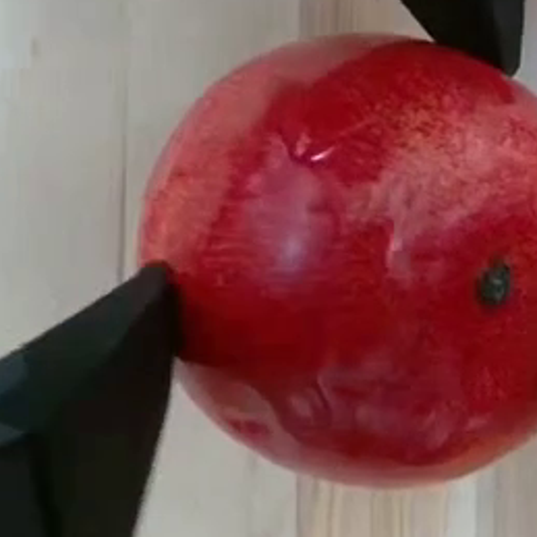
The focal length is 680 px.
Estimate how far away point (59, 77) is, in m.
0.168
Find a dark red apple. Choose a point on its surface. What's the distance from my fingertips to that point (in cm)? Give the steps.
Where the fingertips would meet: pixel (369, 294), depth ≈ 10.9 cm
Dark red apple: pixel (374, 218), depth ≈ 8.9 cm
Forward = object depth - fingertip depth = 8.9 - 10.9 = -2.0 cm
Right of the fingertips ≈ -0.1 cm
Down from the fingertips ≈ -1.3 cm
Straight-line distance = √(forward² + right² + down²) = √((-2.0)² + (-0.1)² + (-1.3)²) = 2.4 cm
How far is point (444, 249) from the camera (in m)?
0.089
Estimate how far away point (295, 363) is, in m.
0.091
